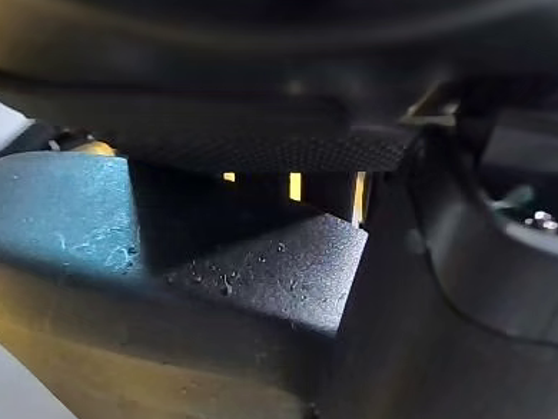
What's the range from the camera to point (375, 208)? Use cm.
7.7

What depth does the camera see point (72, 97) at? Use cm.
6.4

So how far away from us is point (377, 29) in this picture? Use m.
0.051

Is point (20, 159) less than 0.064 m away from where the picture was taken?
No

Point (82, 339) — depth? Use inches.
3.5

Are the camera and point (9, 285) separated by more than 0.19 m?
No

